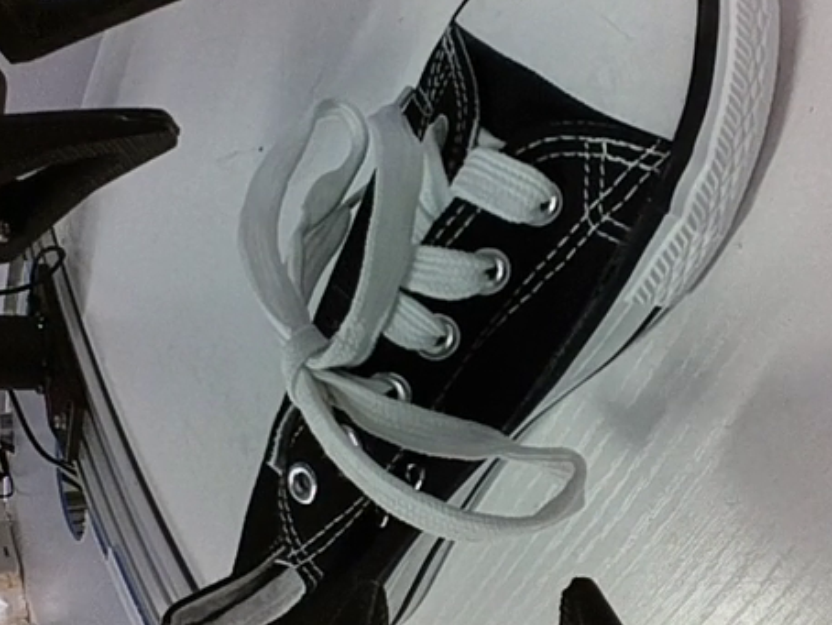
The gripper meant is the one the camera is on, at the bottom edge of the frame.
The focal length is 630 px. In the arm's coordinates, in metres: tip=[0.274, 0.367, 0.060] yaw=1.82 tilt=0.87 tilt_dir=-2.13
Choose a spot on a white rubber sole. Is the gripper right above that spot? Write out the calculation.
White rubber sole: pixel (686, 242)
Where the gripper would land: (648, 520)
Error right in the picture ≈ 0.020 m
Error up in the picture ≈ 0.062 m
Picture right, in the arm's axes = (cos(yaw), sin(yaw)) = (cos(1.82), sin(1.82)) = (-0.247, 0.969)
Picture up, in the arm's axes = (-sin(yaw), cos(yaw)) = (-0.969, -0.247)
Move = error right × picture right + error up × picture up = 0.020 × (-0.247, 0.969) + 0.062 × (-0.969, -0.247) = (-0.065, 0.004) m
Target = tip + move = (0.274, 0.367) + (-0.065, 0.004) = (0.209, 0.371) m
Distance to move = √((-0.065)² + 0.004²) = 0.065 m
Lined up (within 0.02 m)? 0.065 ≥ 0.02, so no
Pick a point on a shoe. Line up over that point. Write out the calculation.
Shoe: pixel (565, 160)
Where the gripper would land: (648, 520)
Error right in the picture ≈ 0.005 m, after correcting for the viewing angle (in raw pixels, the point is left of the landing spot)
Error up in the picture ≈ 0.076 m
Picture right, in the arm's axes = (cos(yaw), sin(yaw)) = (cos(1.82), sin(1.82)) = (-0.247, 0.969)
Picture up, in the arm's axes = (-sin(yaw), cos(yaw)) = (-0.969, -0.247)
Move = error right × picture right + error up × picture up = 0.005 × (-0.247, 0.969) + 0.076 × (-0.969, -0.247) = (-0.075, -0.014) m
Target = tip + move = (0.274, 0.367) + (-0.075, -0.014) = (0.199, 0.353) m
Distance to move = √((-0.075)² + (-0.014)²) = 0.076 m
Lined up to begin with (within 0.02 m)? 0.076 ≥ 0.02, so no
